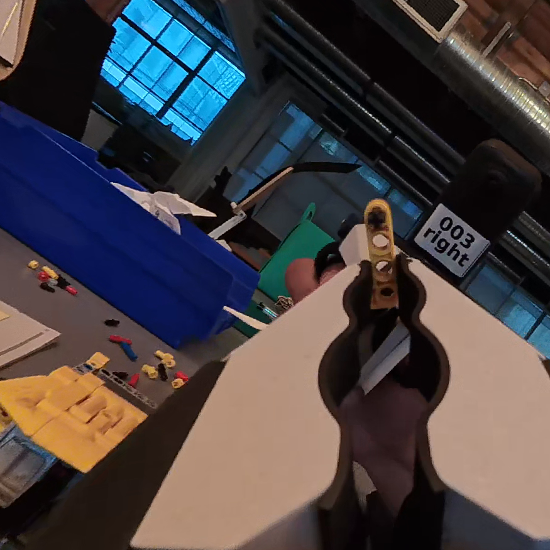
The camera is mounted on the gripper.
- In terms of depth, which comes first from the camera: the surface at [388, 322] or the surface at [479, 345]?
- the surface at [479, 345]
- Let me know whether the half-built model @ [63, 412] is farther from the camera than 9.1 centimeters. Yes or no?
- yes
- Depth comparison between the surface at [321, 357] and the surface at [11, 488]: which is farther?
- the surface at [11, 488]
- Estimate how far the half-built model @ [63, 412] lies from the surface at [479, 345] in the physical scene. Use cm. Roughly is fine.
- 16 centimeters
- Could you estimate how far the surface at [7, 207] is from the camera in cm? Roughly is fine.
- 59 centimeters
